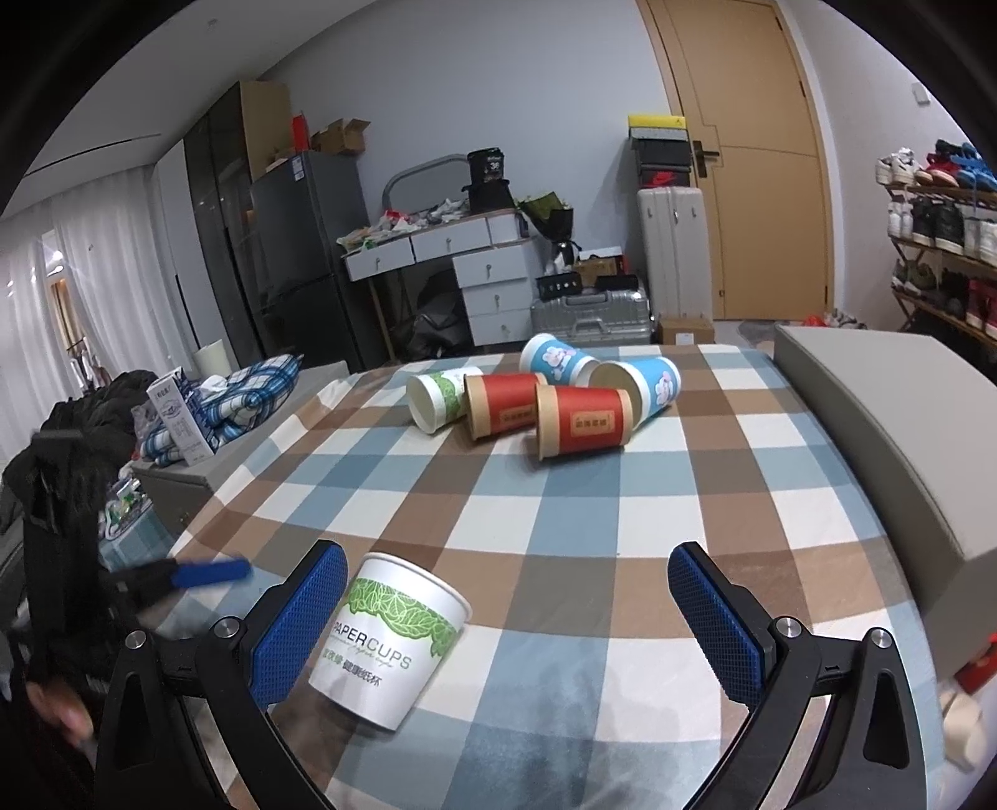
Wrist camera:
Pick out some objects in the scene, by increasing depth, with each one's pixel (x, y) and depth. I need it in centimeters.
green white paper cup: [397, 621], 16.1 cm
red paper cup: [570, 419], 31.3 cm
blue paper cup: [652, 384], 34.1 cm
red paper cup: [497, 403], 37.1 cm
green white paper cup: [436, 400], 40.2 cm
blue paper cup: [560, 362], 42.2 cm
blue plaid blanket: [253, 393], 43.2 cm
yellow shoe box: [656, 121], 113.1 cm
silver suitcase: [674, 225], 128.7 cm
silver suitcase: [617, 318], 136.2 cm
cardboard box: [698, 330], 136.3 cm
cardboard box: [589, 269], 140.9 cm
cardboard box: [341, 136], 157.4 cm
white drawer desk: [496, 268], 159.8 cm
black refrigerator: [306, 302], 185.4 cm

